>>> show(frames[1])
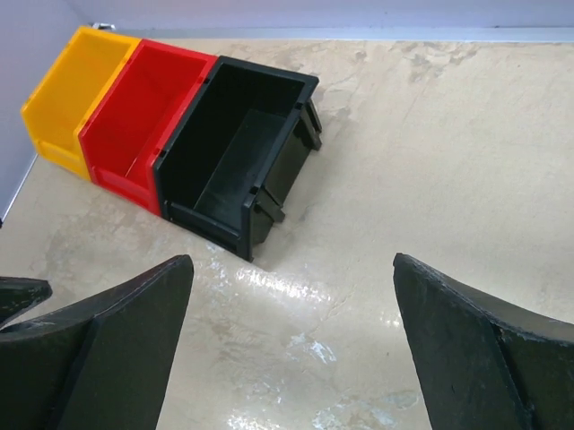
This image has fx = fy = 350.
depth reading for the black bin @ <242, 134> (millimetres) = 426
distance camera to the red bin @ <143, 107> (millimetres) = 443
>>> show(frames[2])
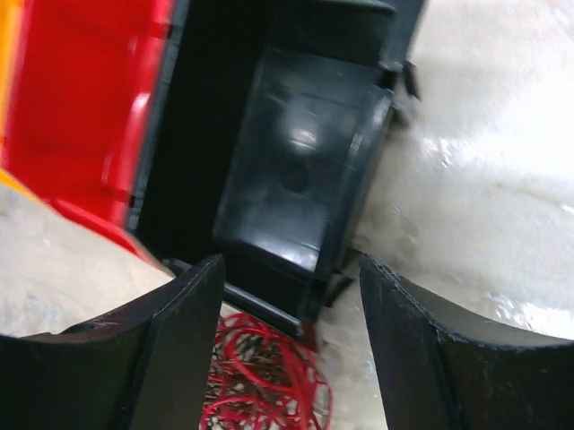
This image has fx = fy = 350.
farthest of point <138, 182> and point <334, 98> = point <334, 98>
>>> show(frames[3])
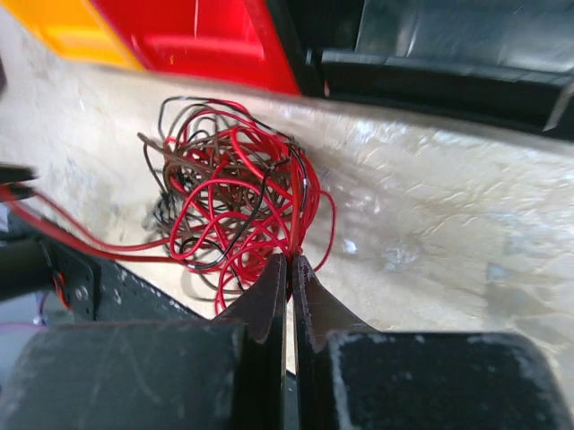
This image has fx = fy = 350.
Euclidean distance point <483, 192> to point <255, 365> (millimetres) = 155
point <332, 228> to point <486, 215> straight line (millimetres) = 82
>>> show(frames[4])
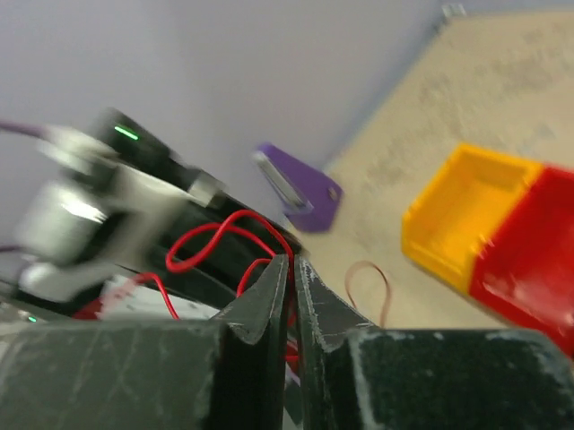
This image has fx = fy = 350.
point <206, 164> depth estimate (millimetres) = 729
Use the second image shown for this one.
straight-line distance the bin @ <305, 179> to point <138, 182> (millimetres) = 100
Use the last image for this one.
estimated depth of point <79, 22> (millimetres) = 544
